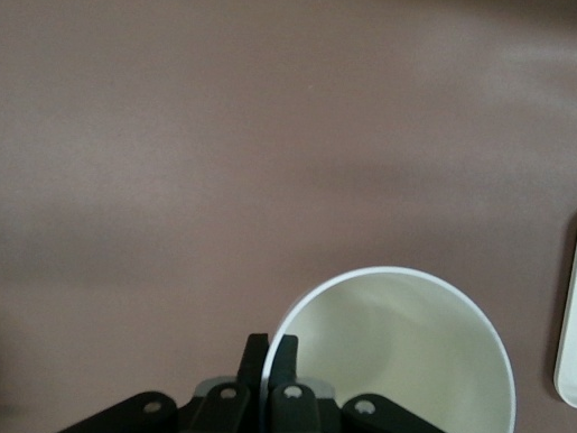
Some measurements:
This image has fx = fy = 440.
Prompt: Can you tell if the surface at (212, 140) is more than 30 cm away from the camera?
Response: Yes

Prompt: Can you tell if the surface at (219, 169) is more than 30 cm away from the camera?
Response: Yes

Prompt: Can you tell if the surface at (408, 272) is more than 10 cm away from the camera?
Response: Yes

Prompt: Can you tell if the surface at (482, 314) is more than 7.8 cm away from the camera?
Response: Yes

